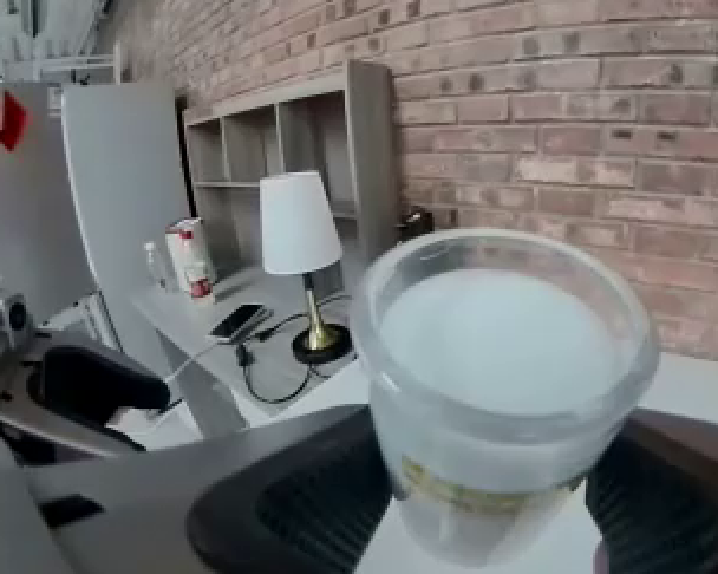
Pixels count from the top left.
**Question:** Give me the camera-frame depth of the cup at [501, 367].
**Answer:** Approximately 6.4 centimeters.

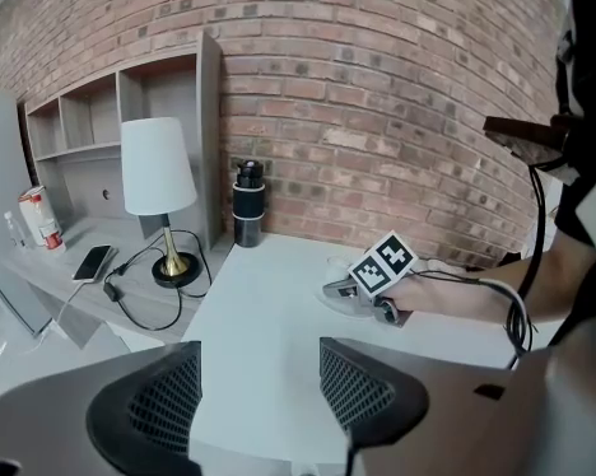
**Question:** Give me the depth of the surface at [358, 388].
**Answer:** Approximately 6.5 centimeters.

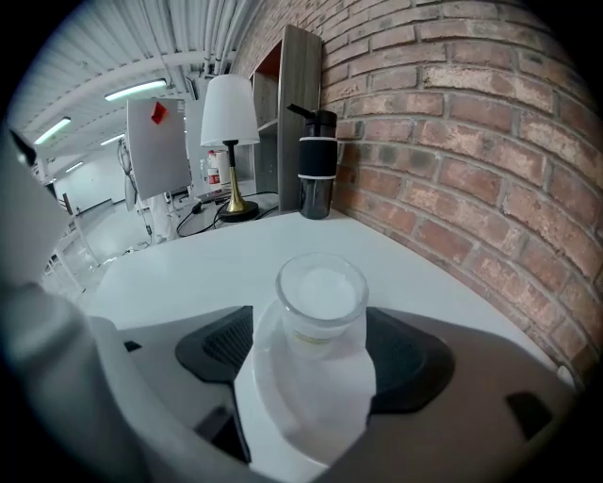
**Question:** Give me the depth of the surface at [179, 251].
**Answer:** Approximately 22.4 centimeters.

